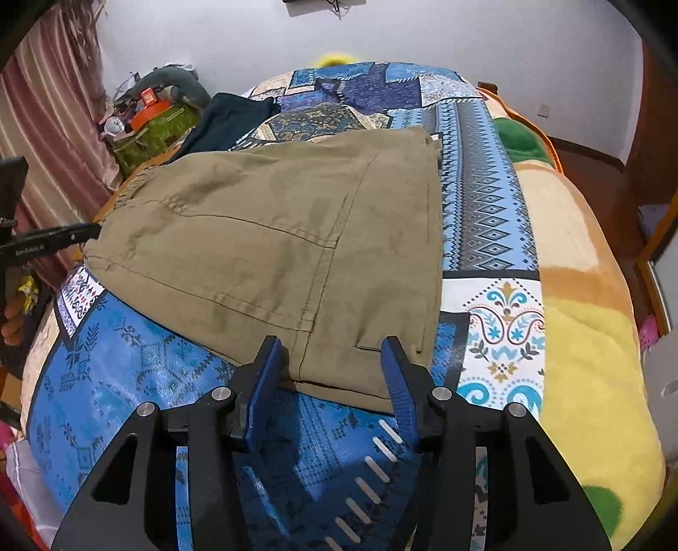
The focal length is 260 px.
depth at pixel x=437, y=429 ... 6.2 cm
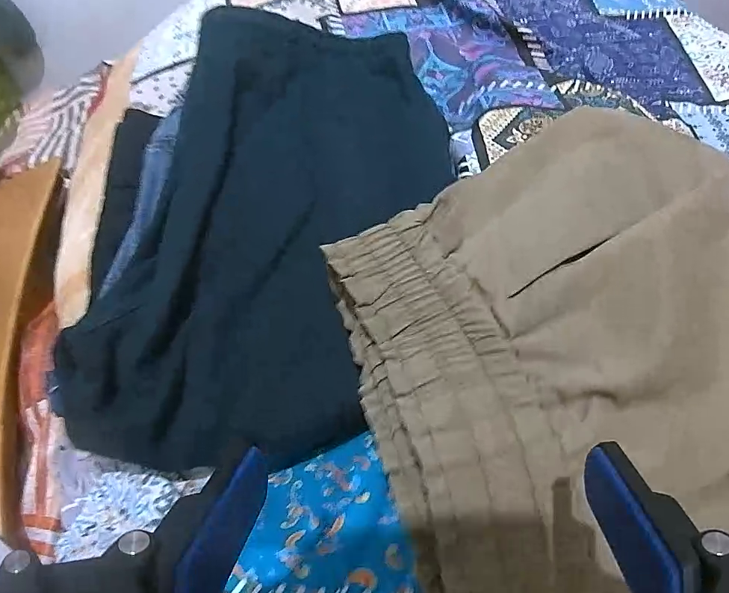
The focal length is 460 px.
depth at pixel x=97, y=151 ... 41.8 cm
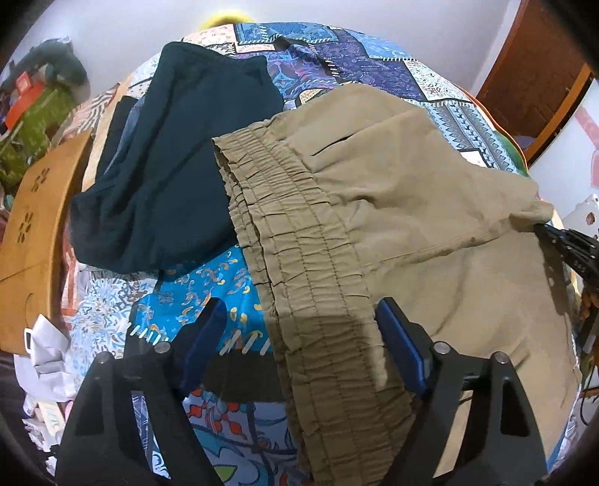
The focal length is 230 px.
depth at pixel x=207, y=173 ... 21.7 cm
